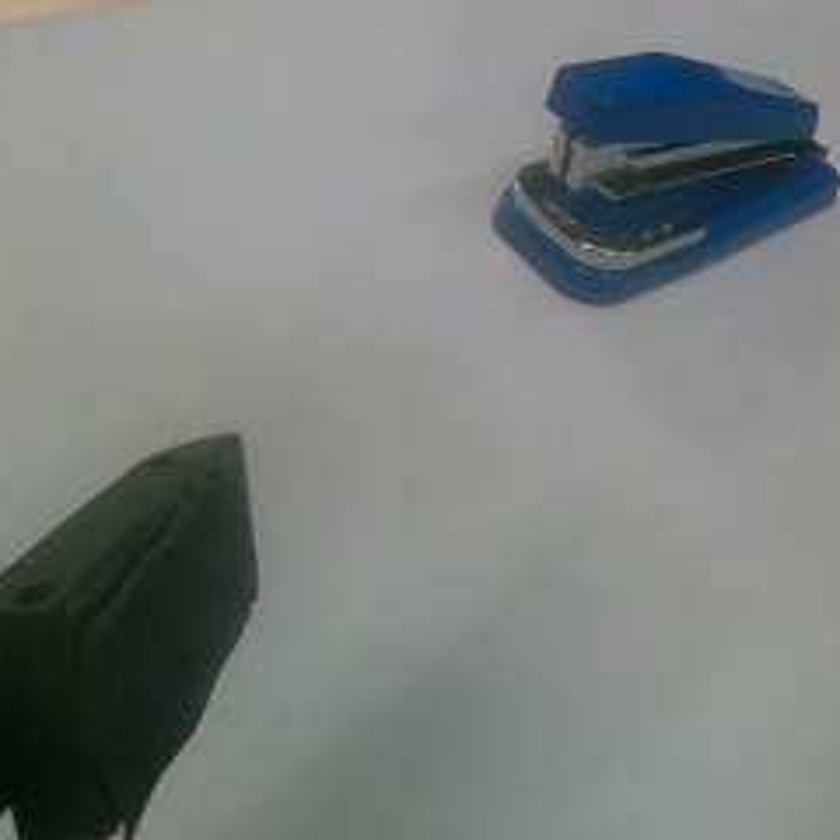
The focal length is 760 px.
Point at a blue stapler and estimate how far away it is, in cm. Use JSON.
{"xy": [687, 166], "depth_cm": 24.5}
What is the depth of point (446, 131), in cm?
29.1
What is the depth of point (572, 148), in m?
0.220
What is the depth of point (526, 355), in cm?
21.7
